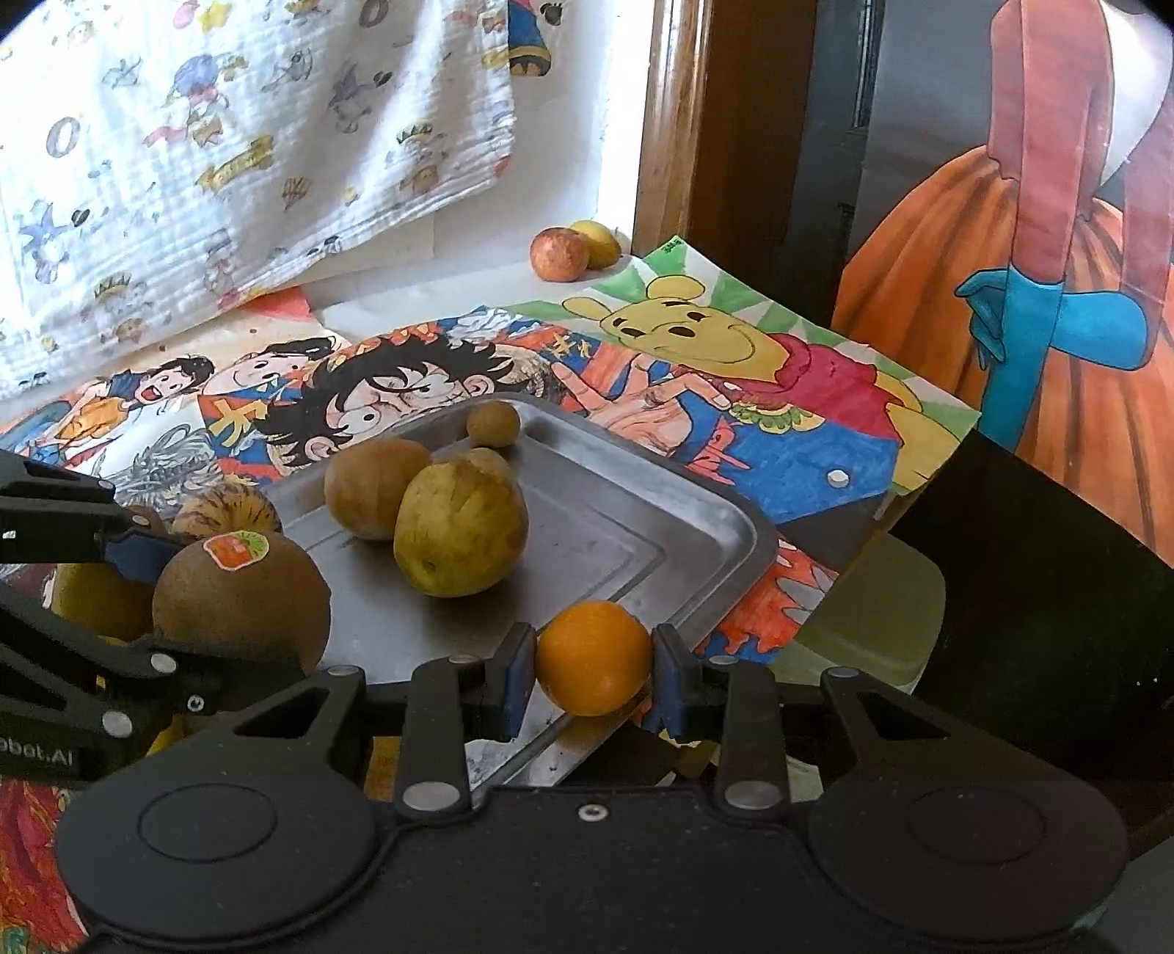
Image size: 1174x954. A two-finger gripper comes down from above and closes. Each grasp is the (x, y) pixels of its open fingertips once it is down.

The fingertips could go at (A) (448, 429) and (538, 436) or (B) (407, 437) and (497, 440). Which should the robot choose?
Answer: A

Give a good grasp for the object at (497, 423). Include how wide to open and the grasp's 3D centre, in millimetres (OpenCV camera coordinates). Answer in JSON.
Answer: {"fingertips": [[461, 409], [534, 454]], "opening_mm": 65, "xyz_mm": [-54, -42, 301]}

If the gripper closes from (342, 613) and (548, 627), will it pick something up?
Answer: No

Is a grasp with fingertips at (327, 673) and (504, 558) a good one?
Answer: No

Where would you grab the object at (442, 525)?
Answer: [[373, 562], [544, 525]]

